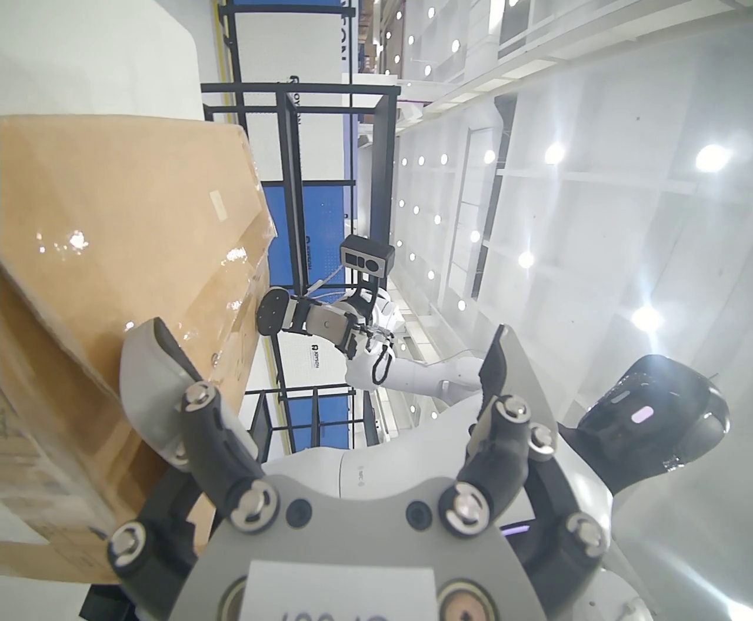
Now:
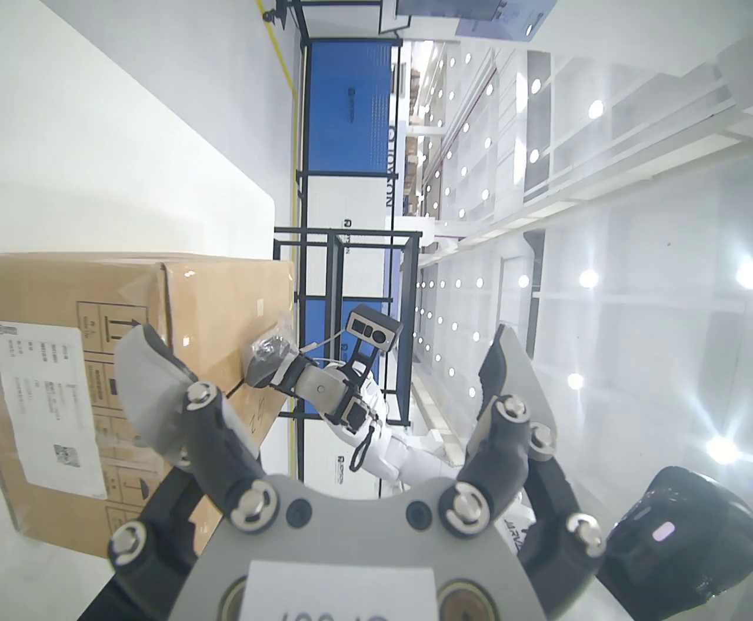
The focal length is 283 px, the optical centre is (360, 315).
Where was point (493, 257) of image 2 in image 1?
[459, 128]
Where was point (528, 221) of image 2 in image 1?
[501, 83]
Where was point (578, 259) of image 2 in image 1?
[547, 132]
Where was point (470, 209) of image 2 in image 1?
[437, 64]
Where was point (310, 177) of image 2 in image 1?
[239, 15]
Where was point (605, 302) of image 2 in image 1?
[566, 180]
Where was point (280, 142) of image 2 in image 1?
out of view
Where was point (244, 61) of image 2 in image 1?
out of view
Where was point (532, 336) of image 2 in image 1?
[491, 216]
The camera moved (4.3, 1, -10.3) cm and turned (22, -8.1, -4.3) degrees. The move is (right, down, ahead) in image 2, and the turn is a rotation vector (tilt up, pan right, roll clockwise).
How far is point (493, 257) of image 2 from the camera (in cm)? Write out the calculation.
Match in image 1: (459, 128)
Lens distortion: small
Corrected for the turn = (459, 128) rotated by (-22, 8.1, 4.3) degrees = (497, 260)
Parallax in x = 497 - 493 = 4 px, too small to triangulate
Depth ≈ 567.7 cm
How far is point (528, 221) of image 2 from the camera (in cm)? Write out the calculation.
Match in image 1: (501, 83)
Lens distortion: too large to triangulate
Depth ≈ 490.8 cm
